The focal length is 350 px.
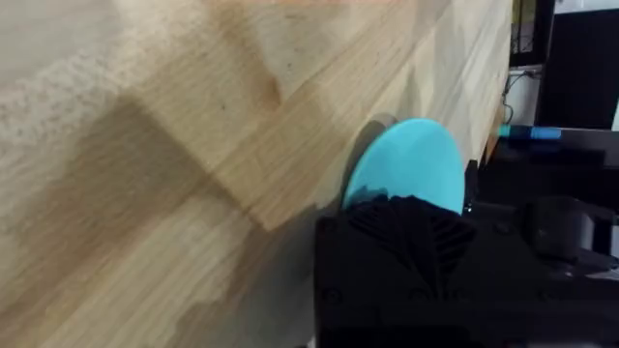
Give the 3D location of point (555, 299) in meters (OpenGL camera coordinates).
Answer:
(0.079, -0.039, -0.112)

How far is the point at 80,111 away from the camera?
79 mm

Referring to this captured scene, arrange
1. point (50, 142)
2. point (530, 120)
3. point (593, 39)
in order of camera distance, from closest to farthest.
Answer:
point (50, 142), point (593, 39), point (530, 120)

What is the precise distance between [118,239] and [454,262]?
0.12 metres

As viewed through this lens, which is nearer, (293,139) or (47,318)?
(47,318)

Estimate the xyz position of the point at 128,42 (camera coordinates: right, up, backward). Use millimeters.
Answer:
(-43, 33, -85)

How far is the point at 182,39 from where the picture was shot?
9.8 centimetres

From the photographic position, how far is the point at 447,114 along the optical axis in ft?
1.20

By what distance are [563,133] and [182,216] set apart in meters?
2.49

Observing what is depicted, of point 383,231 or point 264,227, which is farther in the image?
point 383,231

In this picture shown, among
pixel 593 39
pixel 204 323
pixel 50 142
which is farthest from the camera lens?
pixel 593 39

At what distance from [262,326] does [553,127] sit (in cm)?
240.6

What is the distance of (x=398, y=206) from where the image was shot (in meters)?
0.17

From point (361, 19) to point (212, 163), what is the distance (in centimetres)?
11.9

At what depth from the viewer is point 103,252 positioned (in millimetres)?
87

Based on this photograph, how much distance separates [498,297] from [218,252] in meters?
0.10

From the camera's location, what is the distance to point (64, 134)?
7.7 centimetres

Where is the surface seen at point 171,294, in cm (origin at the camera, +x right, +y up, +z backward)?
(-4.0, -3.5, -10.5)

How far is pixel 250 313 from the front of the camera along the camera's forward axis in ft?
0.45

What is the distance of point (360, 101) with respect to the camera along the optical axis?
0.19 metres

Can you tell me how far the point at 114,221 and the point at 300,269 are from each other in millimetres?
94

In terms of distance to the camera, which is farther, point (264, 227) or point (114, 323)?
point (264, 227)

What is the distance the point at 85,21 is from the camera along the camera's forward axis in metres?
0.08
